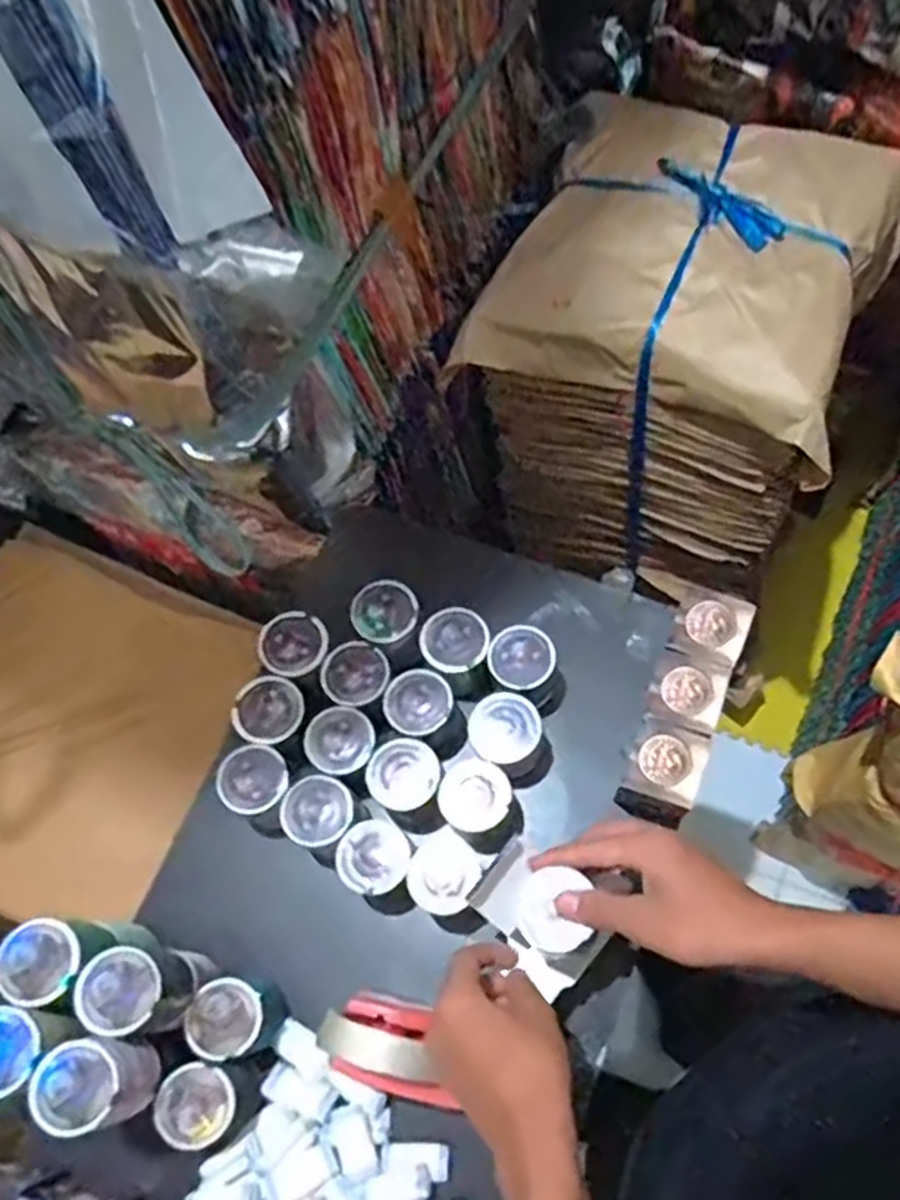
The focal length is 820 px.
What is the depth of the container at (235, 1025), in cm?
62.7
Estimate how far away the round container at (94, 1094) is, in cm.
55.3
